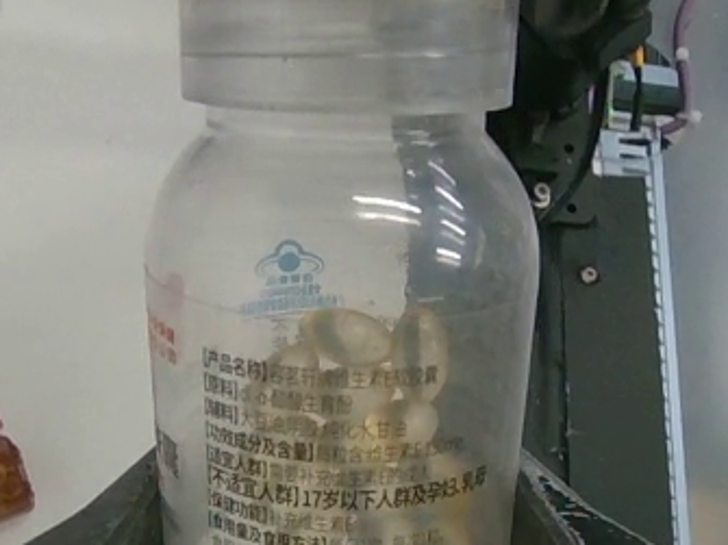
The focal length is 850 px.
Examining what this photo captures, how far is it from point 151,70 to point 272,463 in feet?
1.492

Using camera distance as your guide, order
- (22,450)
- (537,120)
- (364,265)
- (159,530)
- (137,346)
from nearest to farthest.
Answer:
(364,265), (159,530), (22,450), (137,346), (537,120)

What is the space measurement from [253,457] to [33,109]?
0.446m

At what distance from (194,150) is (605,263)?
0.433 metres

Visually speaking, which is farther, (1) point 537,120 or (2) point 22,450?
(1) point 537,120

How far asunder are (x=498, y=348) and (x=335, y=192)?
2.9 cm

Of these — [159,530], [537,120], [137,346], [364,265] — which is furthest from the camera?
[537,120]

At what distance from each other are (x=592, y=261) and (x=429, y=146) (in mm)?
426

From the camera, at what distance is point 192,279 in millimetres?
99

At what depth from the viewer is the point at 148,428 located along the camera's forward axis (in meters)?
0.433

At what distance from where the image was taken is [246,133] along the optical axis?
3.78 inches

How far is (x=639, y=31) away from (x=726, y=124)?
0.154 metres

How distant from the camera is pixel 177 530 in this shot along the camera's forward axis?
112mm

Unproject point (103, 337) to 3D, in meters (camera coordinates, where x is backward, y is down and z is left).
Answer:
(-0.448, 0.035, 0.139)

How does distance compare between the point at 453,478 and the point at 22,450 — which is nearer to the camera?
the point at 453,478

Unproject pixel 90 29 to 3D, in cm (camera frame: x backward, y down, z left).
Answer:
(-51.9, -14.4, 16.3)

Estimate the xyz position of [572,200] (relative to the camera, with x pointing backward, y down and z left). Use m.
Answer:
(-0.507, -0.041, -0.122)

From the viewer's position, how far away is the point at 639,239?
515 mm

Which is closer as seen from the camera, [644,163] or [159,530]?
[159,530]

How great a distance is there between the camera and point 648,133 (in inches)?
21.48

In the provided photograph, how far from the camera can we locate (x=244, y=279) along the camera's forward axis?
0.095 meters

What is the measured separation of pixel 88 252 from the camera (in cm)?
46.5

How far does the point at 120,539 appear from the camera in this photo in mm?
102
